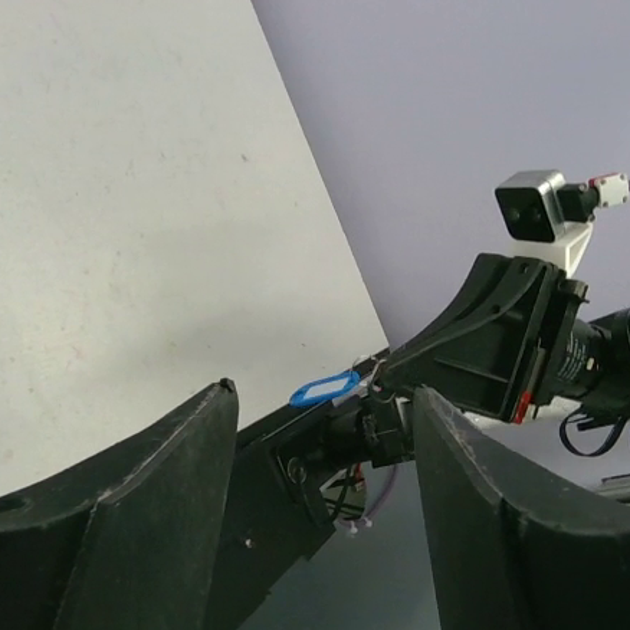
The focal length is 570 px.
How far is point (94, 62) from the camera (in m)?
0.59
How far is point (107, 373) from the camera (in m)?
0.49
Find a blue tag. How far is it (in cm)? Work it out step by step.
Pixel: (330, 389)
Edge pixels: (291, 400), (360, 379)
Apparent size = √((360 - 291)² + (400 - 379)²) = 72 px
Physical size ≈ 4.0 cm
Distance from the camera = focal length · physical size / apparent size = 570 · 4.0 / 72 = 31.7 cm
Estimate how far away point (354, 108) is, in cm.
90.6
